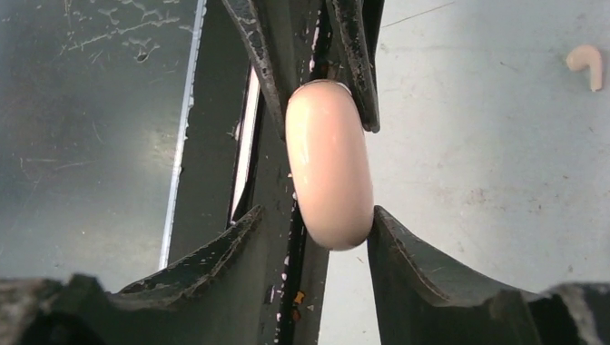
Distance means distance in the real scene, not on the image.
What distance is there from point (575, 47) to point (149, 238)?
1.261 ft

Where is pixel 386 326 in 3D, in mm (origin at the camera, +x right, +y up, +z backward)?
(23, -43, -109)

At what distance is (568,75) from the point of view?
258 mm

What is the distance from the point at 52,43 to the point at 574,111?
1.713 feet

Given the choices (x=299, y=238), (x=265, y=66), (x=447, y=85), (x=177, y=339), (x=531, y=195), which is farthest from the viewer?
(x=299, y=238)

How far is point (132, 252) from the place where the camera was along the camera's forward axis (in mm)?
384

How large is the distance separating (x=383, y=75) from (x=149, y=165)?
0.778 ft

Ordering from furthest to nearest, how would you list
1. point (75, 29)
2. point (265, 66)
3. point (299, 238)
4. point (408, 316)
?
point (75, 29)
point (299, 238)
point (265, 66)
point (408, 316)

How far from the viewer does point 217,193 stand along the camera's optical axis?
0.351 metres

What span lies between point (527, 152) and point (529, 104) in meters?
0.034

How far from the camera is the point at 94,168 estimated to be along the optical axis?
0.411 m

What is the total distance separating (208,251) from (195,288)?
0.025 metres

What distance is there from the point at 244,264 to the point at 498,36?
26.4cm

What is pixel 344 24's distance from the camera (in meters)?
0.111

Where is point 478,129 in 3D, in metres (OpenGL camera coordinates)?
(0.126, 0.031, -0.278)

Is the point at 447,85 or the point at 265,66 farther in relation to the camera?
the point at 447,85

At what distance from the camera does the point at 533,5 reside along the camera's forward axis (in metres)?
0.270

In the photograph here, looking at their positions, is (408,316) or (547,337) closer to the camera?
(547,337)

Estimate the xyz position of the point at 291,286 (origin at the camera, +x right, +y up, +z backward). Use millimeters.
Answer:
(-11, -95, -328)

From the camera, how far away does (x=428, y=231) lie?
286 millimetres

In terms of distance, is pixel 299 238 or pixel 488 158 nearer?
pixel 488 158

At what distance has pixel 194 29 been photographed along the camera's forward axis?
14.78 inches

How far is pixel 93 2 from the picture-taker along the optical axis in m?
0.432
